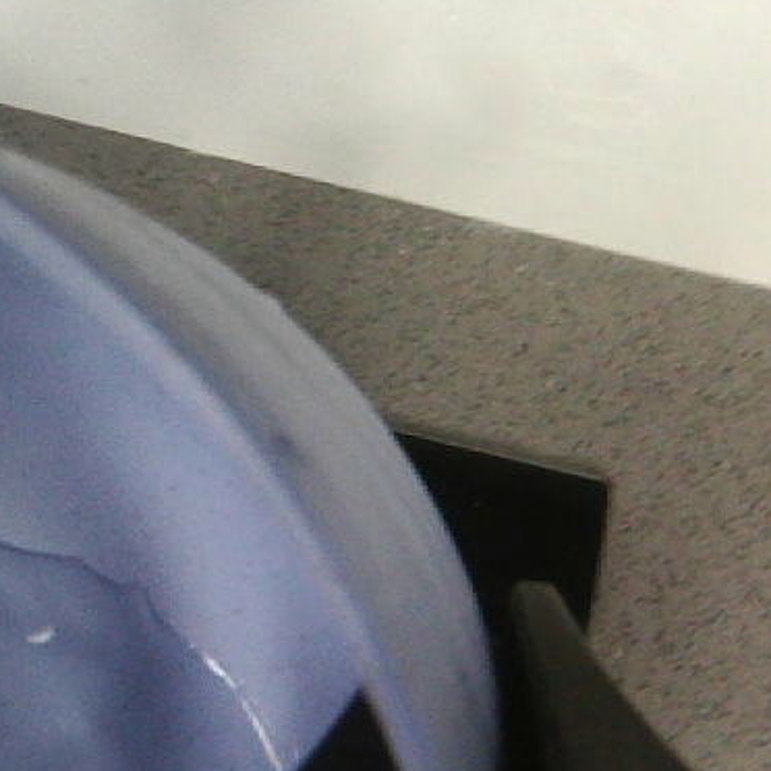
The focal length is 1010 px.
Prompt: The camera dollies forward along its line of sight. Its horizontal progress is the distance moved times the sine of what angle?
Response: 26 degrees.

